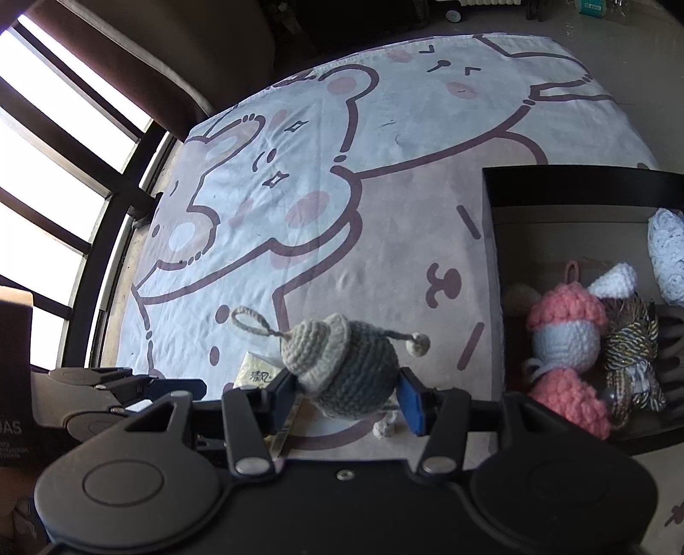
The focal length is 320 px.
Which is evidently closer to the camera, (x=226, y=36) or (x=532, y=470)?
(x=532, y=470)

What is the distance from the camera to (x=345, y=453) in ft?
0.705

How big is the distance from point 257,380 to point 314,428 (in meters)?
0.058

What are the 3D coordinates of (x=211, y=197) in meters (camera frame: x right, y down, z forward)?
(-0.189, -0.137, 0.396)

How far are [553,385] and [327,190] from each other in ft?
0.870

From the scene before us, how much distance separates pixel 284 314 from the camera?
275 mm

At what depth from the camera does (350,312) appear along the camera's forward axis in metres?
0.253

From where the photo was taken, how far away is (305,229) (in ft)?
0.985

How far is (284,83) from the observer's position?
0.437 m

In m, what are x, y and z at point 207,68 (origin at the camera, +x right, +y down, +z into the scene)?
(-0.299, -0.486, 0.497)

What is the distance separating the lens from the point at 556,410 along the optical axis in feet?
0.397

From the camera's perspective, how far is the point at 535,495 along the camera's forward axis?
42 mm

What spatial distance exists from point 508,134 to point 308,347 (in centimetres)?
28.3

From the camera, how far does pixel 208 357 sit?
0.296 m

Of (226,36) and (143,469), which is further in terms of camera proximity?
(226,36)

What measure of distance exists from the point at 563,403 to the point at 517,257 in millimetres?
124

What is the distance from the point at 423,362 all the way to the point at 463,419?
0.484 ft

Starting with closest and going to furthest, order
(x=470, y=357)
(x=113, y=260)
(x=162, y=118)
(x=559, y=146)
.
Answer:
(x=470, y=357) < (x=559, y=146) < (x=162, y=118) < (x=113, y=260)

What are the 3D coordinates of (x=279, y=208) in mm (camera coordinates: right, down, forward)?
(-74, -94, 328)

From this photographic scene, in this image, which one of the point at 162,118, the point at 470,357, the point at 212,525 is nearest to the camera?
the point at 212,525

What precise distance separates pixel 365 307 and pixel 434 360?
0.069m

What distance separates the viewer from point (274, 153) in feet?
1.222
